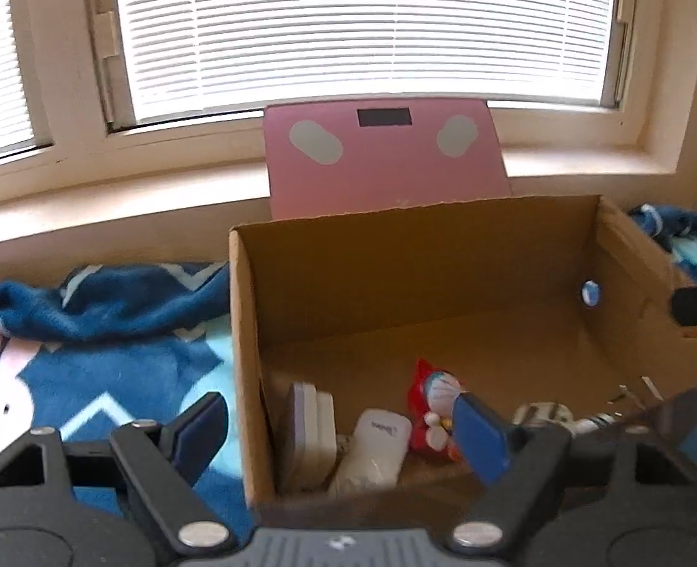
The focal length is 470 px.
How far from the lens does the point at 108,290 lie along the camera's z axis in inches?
17.52

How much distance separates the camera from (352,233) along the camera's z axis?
0.359 metres

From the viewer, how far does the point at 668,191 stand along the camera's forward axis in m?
0.578

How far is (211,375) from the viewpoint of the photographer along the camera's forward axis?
40.4 cm

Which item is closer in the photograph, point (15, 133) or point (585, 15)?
point (15, 133)

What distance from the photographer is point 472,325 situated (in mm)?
444

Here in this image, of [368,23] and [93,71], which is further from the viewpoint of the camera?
[368,23]

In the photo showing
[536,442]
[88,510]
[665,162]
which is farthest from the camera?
[665,162]

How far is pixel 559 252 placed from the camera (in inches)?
16.62

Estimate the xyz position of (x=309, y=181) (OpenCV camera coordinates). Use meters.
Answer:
(-0.039, -0.102, 0.462)

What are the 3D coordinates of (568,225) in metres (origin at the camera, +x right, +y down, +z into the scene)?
(0.206, -0.054, 0.403)

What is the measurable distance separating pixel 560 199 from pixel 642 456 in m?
0.346

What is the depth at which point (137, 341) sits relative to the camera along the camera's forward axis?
0.435 meters

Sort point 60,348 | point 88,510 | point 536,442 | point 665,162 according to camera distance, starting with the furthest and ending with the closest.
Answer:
point 665,162 > point 60,348 > point 536,442 > point 88,510

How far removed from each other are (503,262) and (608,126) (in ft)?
1.243

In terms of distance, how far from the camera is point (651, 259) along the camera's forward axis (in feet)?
1.103

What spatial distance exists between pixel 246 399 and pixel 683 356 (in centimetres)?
33.4

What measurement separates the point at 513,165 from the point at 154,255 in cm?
43.3

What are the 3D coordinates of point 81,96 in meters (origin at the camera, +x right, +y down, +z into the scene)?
(-0.305, -0.216, 0.443)

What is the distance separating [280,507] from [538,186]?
0.488 metres

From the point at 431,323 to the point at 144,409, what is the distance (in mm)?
278

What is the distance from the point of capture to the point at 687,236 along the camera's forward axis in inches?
21.61

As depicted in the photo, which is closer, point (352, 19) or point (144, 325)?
point (144, 325)
